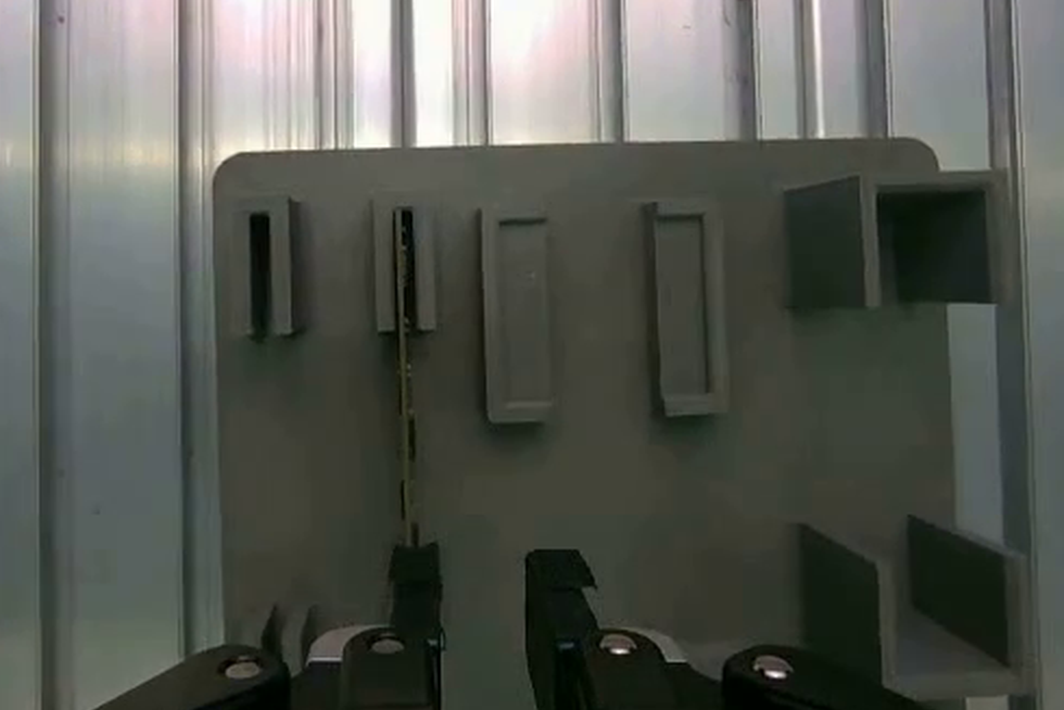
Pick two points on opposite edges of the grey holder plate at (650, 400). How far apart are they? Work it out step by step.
Actual size ≈ 20.4 cm
Opposite edges: (223, 458), (950, 436)
Size in the image = sqrt((950 - 223)^2 + (458 - 436)^2) = 727 px
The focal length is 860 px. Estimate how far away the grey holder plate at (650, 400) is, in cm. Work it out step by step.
Distance from the camera = focal length * actual size / size in the image = 860 * 20.4 / 727 = 24.1 cm
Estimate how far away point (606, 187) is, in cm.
23.8
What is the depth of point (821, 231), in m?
0.22
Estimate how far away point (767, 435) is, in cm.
23.9
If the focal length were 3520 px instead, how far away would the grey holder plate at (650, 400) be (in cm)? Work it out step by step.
Distance from the camera = focal length * actual size / size in the image = 3520 * 20.4 / 727 = 98.8 cm
